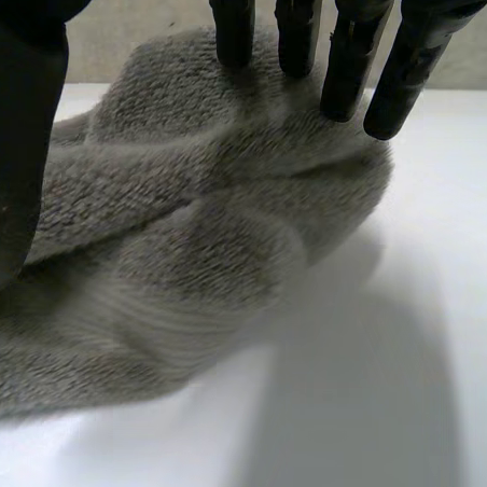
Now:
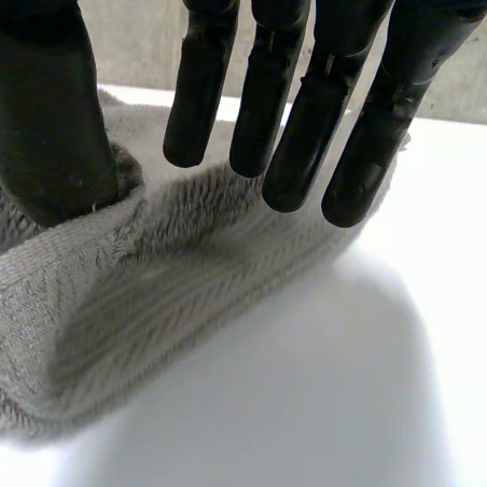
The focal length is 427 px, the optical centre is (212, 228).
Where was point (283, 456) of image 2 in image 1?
[473, 462]
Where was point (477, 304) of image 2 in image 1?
out of view
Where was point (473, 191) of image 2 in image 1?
out of view
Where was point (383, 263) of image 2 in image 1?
out of view
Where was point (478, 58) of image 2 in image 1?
out of view
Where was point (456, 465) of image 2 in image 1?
out of view
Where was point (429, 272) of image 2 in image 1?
out of view
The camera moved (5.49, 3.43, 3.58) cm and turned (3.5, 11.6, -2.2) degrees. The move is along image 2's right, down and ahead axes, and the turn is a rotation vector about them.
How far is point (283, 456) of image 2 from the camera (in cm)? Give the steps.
Match in image 1: (473, 462)
Lens distortion: small
Without the rotation = (473, 462) rotated by (-3.5, -11.6, 2.2) degrees = (364, 481)
Disparity in x = 364 − 283 = 81 px
Pixels from centre = 364 − 212 = 152 px
Depth = (focal length × move right − pixels from centre × move ahead) ÷ disparity = (427 × 5.49 − 152 × 3.58) ÷ 81 = (2344.23 − 544.16) ÷ 81 = 1800.07 ÷ 81 = 22.2 cm
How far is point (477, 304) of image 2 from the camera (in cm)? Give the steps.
Match in image 1: out of view, so can't triangulate
Depth ≈ 31.5 cm
